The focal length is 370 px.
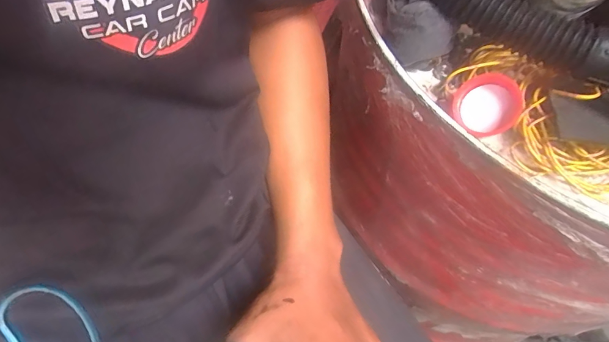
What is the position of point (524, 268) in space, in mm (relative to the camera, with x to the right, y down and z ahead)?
(208, 92, 353)

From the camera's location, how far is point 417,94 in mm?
296

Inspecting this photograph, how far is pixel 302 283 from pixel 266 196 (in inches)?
3.32

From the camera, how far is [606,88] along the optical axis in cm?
25.9

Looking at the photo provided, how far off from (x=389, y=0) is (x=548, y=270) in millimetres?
274

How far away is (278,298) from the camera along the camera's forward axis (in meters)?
0.268

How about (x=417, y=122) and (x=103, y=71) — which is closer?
(x=103, y=71)

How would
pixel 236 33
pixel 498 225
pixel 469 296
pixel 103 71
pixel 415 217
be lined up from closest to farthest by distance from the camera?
pixel 103 71 < pixel 236 33 < pixel 498 225 < pixel 415 217 < pixel 469 296

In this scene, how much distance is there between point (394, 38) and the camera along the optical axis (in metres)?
0.308

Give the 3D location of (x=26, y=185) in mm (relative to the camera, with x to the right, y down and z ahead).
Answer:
(-143, 8, 192)

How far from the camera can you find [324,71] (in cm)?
33.6

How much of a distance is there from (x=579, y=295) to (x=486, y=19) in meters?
0.280

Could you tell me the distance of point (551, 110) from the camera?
0.272 meters

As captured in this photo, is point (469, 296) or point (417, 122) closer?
point (417, 122)

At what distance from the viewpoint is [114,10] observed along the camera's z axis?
6.67 inches

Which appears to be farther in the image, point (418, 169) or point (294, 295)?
point (418, 169)

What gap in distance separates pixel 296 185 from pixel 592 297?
0.993ft

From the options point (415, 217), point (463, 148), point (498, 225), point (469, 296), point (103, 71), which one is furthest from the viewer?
point (469, 296)

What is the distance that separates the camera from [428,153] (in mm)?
325

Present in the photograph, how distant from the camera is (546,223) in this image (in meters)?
0.282

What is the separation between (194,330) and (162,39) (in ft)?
0.762

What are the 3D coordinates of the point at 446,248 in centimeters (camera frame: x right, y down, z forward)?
(15.4, 8.5, 40.8)
